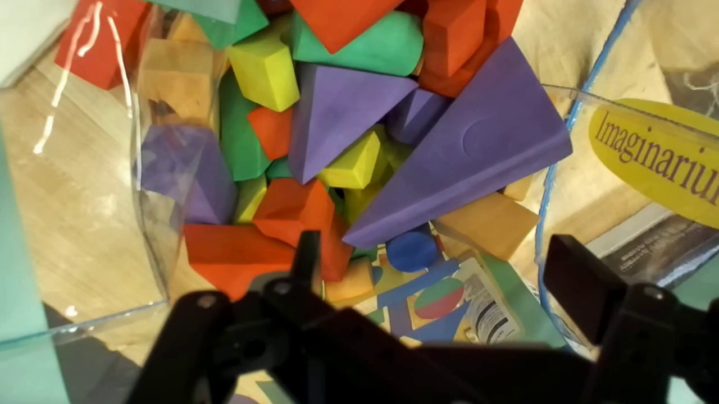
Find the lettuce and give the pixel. I can't spot any lettuce.
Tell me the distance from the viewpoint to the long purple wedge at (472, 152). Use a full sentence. In this image, the depth of the long purple wedge at (472, 152) is roughly 24.5 cm.
